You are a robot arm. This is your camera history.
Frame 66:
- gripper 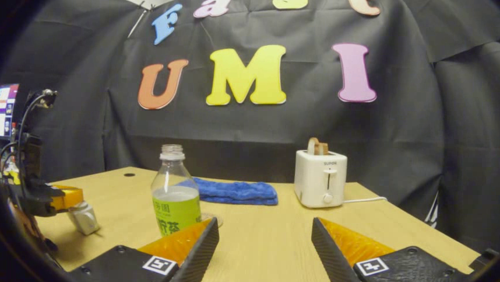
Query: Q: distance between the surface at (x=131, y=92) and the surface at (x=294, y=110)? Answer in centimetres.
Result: 102.7 centimetres
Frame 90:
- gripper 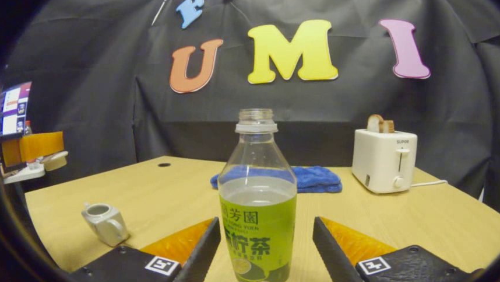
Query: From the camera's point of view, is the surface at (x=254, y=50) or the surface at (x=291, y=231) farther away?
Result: the surface at (x=254, y=50)
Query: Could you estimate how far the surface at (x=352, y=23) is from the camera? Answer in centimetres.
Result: 53.4 centimetres
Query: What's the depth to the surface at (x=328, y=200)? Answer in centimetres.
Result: 38.4 centimetres
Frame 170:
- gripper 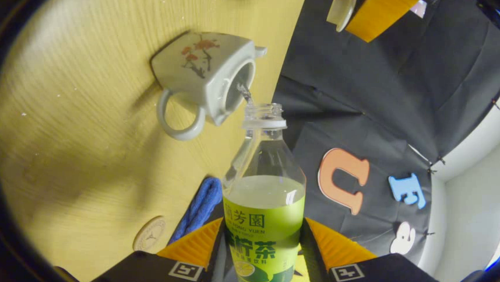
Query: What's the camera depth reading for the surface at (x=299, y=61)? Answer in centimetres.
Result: 93.9 centimetres
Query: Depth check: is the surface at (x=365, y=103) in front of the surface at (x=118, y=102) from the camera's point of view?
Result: nope
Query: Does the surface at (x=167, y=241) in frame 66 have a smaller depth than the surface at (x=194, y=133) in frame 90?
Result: yep
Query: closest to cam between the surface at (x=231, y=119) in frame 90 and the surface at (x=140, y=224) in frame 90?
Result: the surface at (x=140, y=224) in frame 90
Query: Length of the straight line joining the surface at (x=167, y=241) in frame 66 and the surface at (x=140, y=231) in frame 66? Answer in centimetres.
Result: 30.5 centimetres
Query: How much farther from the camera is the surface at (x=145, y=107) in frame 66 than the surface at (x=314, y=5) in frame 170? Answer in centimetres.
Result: 28.1 centimetres
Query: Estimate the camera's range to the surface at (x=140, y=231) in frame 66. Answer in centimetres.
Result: 30.4 centimetres
